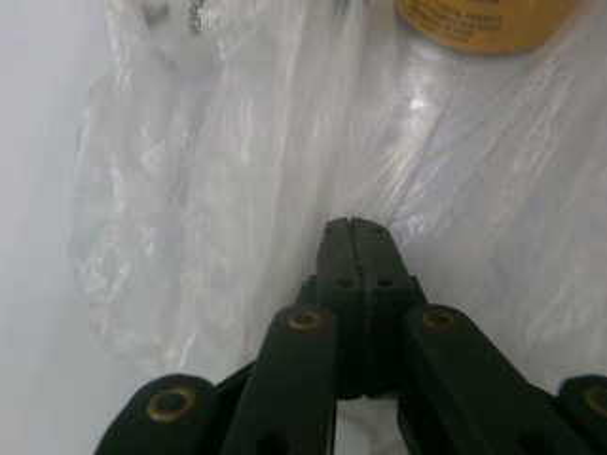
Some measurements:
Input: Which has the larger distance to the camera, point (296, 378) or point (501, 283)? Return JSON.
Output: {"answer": "point (501, 283)"}
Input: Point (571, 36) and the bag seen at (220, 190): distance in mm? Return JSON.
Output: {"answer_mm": 134}
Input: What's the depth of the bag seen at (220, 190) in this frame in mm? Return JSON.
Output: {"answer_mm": 128}
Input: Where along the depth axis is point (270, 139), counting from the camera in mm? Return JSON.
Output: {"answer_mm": 125}
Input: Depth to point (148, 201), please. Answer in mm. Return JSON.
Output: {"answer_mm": 137}
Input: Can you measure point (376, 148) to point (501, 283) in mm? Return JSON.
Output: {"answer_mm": 55}
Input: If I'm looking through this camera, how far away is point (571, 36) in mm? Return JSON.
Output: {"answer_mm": 143}
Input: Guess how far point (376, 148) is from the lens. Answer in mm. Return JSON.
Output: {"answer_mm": 130}
